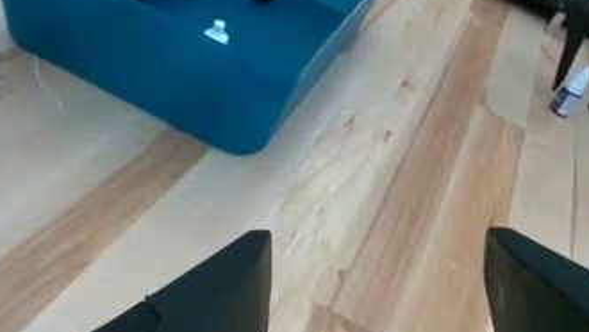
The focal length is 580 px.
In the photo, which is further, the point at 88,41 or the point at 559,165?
the point at 559,165

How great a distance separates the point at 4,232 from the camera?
0.255 metres

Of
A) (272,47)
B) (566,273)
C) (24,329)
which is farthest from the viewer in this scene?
(272,47)

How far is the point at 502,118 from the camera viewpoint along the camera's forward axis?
464 mm

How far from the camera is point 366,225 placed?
1.068 feet

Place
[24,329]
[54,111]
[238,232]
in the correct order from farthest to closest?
[54,111] → [238,232] → [24,329]

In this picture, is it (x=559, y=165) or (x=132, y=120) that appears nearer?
(x=132, y=120)

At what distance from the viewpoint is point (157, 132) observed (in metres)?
0.328

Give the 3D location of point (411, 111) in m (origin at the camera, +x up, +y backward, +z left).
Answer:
(0.041, -0.429, -0.088)

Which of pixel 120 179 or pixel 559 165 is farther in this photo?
pixel 559 165

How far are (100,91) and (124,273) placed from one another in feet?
0.411

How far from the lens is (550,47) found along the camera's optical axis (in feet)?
2.032

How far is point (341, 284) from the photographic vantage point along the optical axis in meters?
0.289

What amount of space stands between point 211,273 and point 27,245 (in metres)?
0.196

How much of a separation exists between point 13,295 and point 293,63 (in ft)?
0.830

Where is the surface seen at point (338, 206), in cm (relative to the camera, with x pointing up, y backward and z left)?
(-2.3, -33.0, -2.5)

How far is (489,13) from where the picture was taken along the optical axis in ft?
2.077

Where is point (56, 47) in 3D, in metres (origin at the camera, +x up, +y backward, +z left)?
(0.067, -0.333, 0.134)

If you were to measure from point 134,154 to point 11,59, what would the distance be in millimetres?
97

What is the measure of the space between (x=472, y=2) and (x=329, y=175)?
394 millimetres

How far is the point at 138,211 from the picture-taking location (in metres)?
0.285

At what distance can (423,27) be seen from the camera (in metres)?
0.548

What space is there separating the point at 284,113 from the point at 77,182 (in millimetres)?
111
